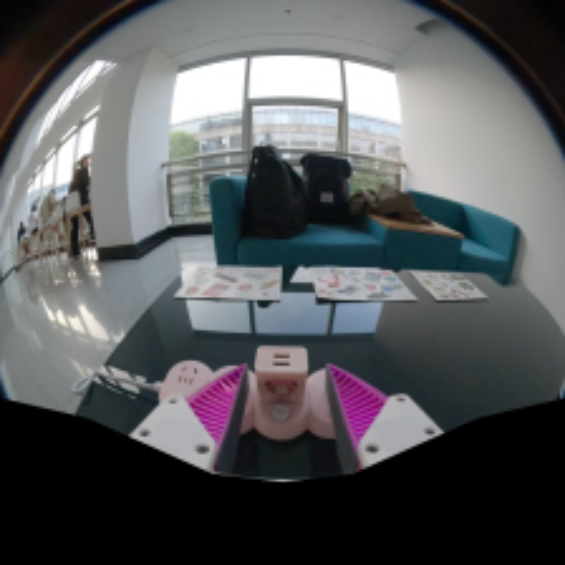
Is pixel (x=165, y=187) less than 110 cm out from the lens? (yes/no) No
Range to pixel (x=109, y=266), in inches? I'd estimate 74.6 in.
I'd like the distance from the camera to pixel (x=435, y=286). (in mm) Maybe 438 mm.
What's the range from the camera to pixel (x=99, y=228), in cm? The camera is 190.3 cm from pixel (x=99, y=228).
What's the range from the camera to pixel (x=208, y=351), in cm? The camera is 27.6 cm from pixel (x=208, y=351).
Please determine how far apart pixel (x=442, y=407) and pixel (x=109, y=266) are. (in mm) Around 2764 mm, point to point.
